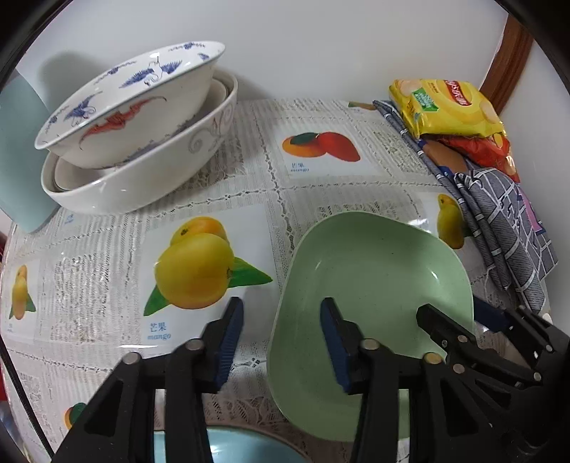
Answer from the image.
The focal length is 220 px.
Which one is less deep in the scene, the green plate at (373, 284) or the mango-print tablecloth at (249, 150)?
=> green plate
Can you estimate how far the green plate at (373, 284) is from the spot at (123, 163)? In cm, please. Leave out the unit.
=> 18.7
Say how far the spot at (371, 349) is from the mango-print tablecloth at (249, 150). In cm, please. Leave out the unit.
=> 19.2
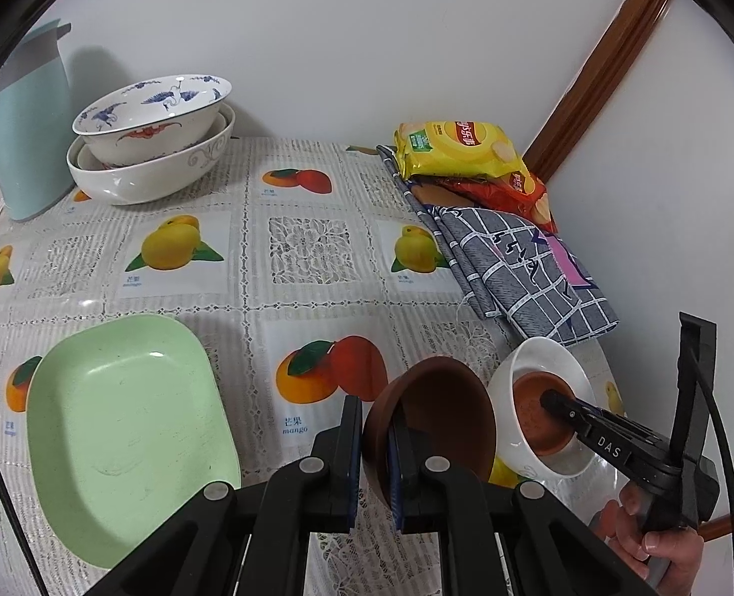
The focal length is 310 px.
Which one is less deep in the scene, the fruit-print tablecloth at (306, 249) or the green square plate at (121, 430)?
=> green square plate
Can you estimate how far the spot at (131, 367) is from the fruit-print tablecloth at (306, 249)? In cm, please. Leave out the unit.
=> 18.1
Say how far the green square plate at (121, 430) is from the brown bowl at (441, 420). In cm, please. Leave out the unit.
=> 18.6
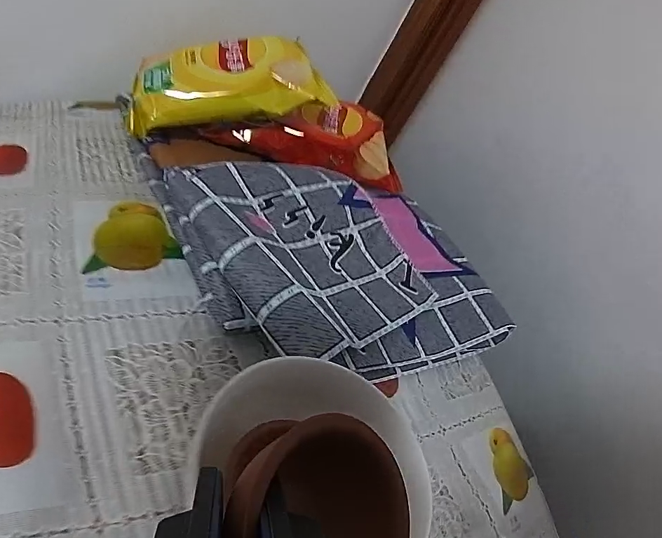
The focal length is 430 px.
Which one is less deep in the scene, the brown bowl at (334, 501) or the spot at (52, 179)?
=> brown bowl at (334, 501)
Can you estimate how far the spot at (107, 419) is from the brown bowl at (334, 501)? In cm, please. Leave out the unit.
=> 13.4
Say how far the spot at (431, 442) is from the folded checked cloth at (334, 263). In cm, please. Leave out the unit.
=> 14.9
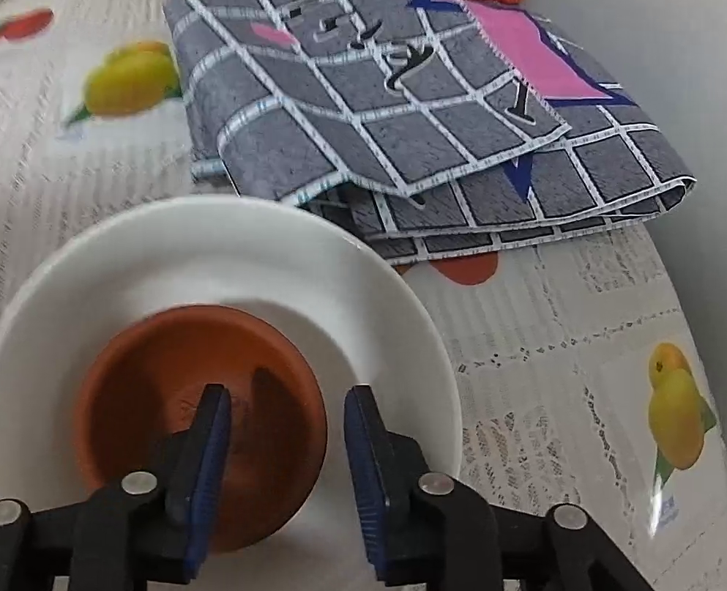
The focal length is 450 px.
Which one is less deep in the scene, the white bowl at (221, 254) or the folded grey checked cloth at (388, 91)?
=> white bowl
Can you estimate how far the folded grey checked cloth at (388, 91) is from the white bowl at (221, 254)? In cm, please. Leave out the unit.
=> 12.5
Say how far the spot at (428, 507) is from the terracotta bowl at (168, 407). In cm, please. Leave out the unit.
=> 8.4
